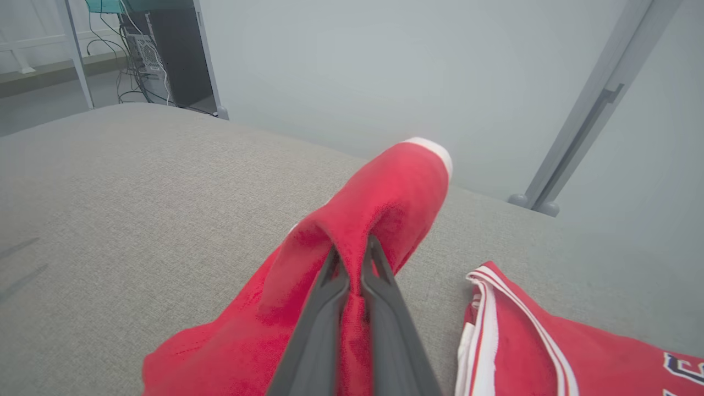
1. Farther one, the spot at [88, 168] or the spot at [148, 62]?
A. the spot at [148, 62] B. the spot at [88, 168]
A
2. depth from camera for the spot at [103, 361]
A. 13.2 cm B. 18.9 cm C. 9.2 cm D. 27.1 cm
B
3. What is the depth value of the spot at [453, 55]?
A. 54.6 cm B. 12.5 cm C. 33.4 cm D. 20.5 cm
A
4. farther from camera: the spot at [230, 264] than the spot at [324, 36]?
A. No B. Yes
A
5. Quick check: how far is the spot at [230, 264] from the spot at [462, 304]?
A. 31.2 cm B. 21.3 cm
B
